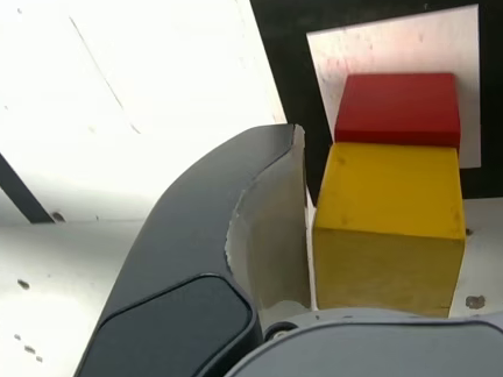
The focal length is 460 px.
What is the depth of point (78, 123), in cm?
22.6
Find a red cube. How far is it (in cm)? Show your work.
Position in the image: (385, 107)
Opposite edges: (340, 104), (458, 111)
Size in pixels = sqrt((458 - 340)**2 + (111 - 104)**2) = 118 px
True size ~ 4.0 cm
Distance = focal length * true size / size in pixels = 460 * 4.0 / 118 = 15.6 cm
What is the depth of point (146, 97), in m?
0.208
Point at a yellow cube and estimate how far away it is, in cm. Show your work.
Position in the image: (388, 234)
Opposite edges: (313, 225), (463, 232)
Size in pixels = sqrt((463 - 313)**2 + (232 - 225)**2) = 150 px
True size ~ 4.0 cm
Distance = focal length * true size / size in pixels = 460 * 4.0 / 150 = 12.3 cm
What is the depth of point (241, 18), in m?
0.175
